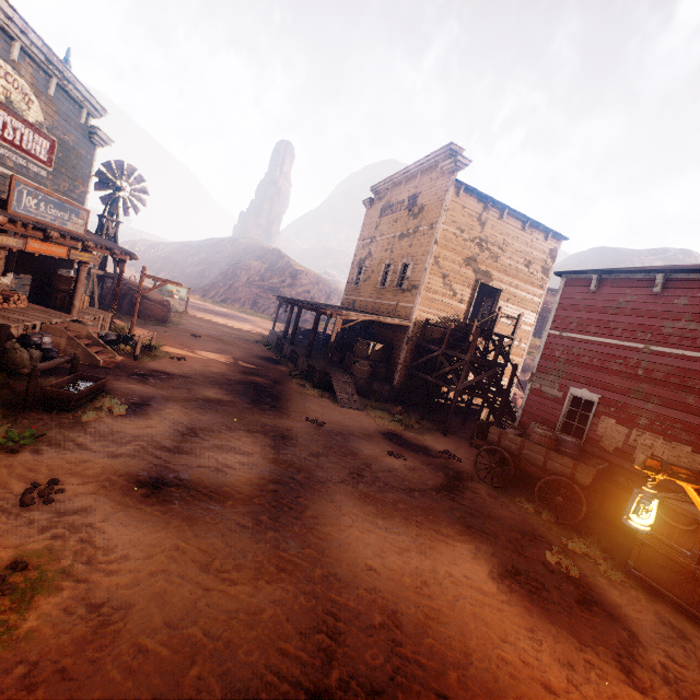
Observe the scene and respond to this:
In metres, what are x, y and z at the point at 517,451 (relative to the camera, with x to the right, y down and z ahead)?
(4.73, 2.85, 9.87)

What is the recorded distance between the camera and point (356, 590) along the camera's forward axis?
4863 mm

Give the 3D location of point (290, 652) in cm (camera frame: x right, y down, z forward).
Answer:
(-64, 323, 374)

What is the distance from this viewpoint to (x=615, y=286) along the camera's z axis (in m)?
10.8

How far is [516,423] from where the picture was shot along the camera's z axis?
1291 cm

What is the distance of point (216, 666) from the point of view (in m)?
3.41

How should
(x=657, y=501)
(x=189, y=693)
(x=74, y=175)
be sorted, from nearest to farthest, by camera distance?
(x=189, y=693) < (x=657, y=501) < (x=74, y=175)

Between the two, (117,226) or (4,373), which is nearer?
(4,373)

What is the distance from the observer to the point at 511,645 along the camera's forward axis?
15.2 ft

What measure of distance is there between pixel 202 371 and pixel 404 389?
30.4 feet

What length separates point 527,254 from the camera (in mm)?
19016

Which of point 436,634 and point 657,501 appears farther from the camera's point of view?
point 436,634

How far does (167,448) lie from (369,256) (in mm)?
18798

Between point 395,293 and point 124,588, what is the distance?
16987 mm

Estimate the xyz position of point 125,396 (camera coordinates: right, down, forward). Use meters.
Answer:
(-6.00, 1.24, 9.34)

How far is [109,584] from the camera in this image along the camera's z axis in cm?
394

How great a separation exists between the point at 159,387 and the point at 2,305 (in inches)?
216

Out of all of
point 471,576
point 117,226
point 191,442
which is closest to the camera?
point 471,576

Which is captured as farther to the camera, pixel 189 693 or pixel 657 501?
pixel 657 501

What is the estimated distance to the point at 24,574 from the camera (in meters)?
3.77

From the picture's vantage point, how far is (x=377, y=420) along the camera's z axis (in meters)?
13.5

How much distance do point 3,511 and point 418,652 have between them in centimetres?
553

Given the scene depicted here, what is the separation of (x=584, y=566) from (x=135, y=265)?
81.6 meters
